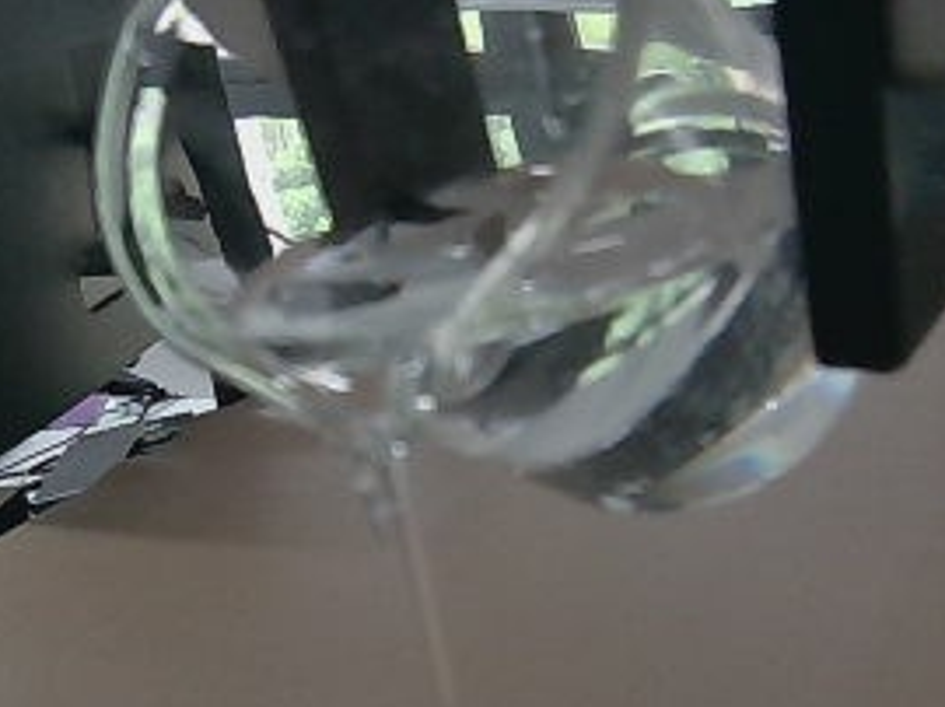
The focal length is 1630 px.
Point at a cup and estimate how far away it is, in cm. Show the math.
Position in the image: (477, 218)
Edges: (210, 366), (724, 2)
Size in the image = √((724 - 210)² + (366 - 2)²) = 630 px
Actual size ≈ 4.9 cm
Depth = focal length × actual size / size in the image = 1630 × 4.9 / 630 = 12.7 cm
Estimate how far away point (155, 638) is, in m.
0.74
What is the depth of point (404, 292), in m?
0.13
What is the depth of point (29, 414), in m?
1.00
